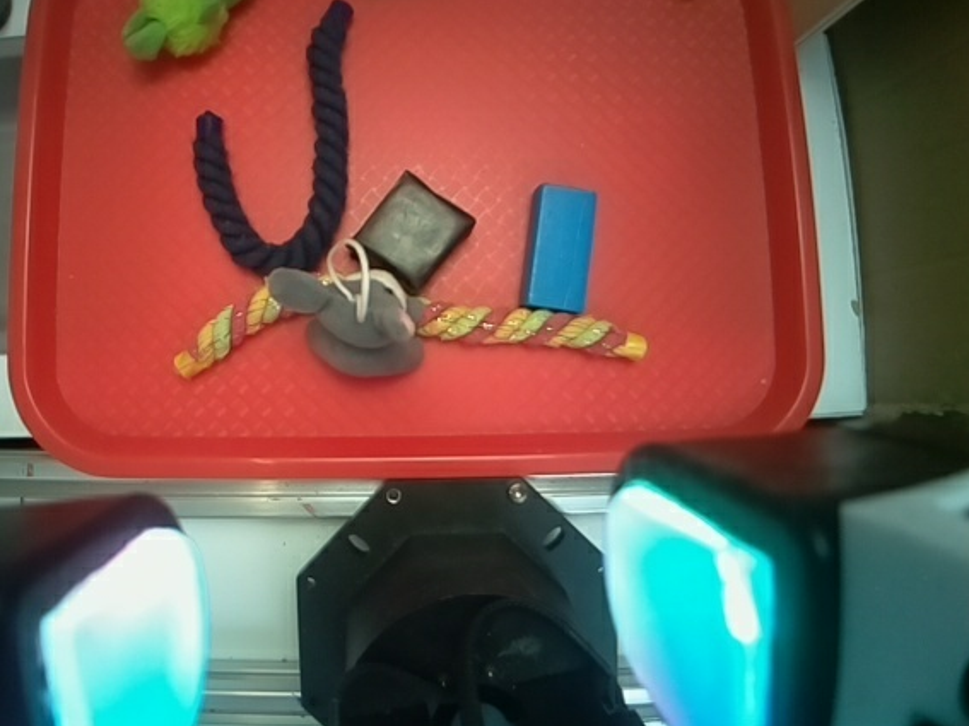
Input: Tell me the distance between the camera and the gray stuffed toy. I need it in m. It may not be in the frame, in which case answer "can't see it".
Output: 0.240
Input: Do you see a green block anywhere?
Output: nope
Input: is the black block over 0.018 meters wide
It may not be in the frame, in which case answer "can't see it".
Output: yep
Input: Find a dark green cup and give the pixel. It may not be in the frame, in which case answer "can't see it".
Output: can't see it
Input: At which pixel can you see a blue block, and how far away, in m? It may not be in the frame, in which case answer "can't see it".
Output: <559, 245>, 0.271 meters
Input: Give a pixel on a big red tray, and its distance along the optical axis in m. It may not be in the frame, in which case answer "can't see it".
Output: <81, 407>, 0.282 meters
